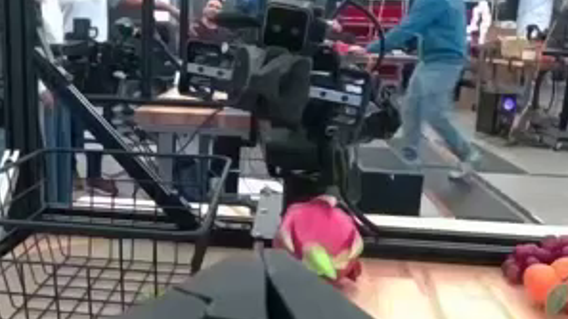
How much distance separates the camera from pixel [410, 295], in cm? 66.4
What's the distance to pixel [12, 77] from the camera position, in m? 0.731
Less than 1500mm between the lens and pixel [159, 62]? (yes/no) No.
